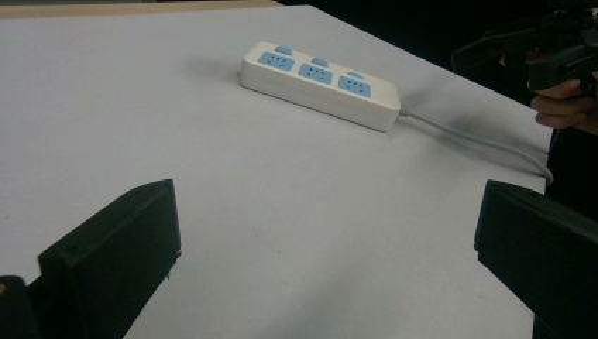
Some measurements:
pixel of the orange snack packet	Not in the image.
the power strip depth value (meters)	0.298
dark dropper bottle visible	No.
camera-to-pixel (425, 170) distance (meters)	0.286
